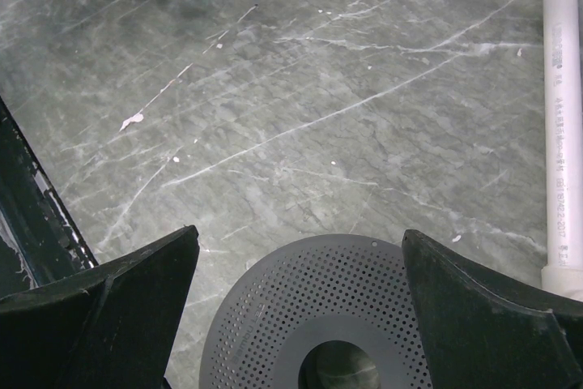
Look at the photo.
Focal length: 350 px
**Which way would a fan aimed from the perforated disc at pixel (x=318, y=308) at the white pipe at pixel (x=566, y=138) push the air, right or left as seen by the camera?**
right

**Which way should the camera turn, right or left, for the white pipe at pixel (x=566, y=138) to leave the frame before whatever is at the centre of the current view does?**
left

